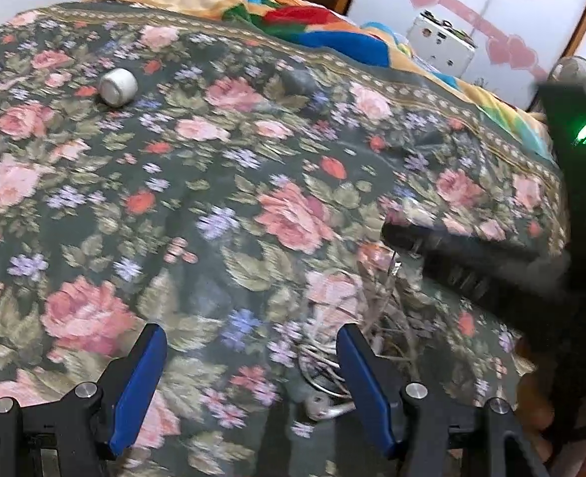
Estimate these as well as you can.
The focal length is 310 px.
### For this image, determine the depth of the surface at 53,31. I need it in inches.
10.2 inches.

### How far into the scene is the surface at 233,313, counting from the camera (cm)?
16.4 centimeters.

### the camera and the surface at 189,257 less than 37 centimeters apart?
Yes.

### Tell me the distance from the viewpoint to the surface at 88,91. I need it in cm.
24.0 centimeters.

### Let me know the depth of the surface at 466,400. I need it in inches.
6.9 inches.

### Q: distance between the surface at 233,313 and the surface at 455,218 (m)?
0.255 meters.

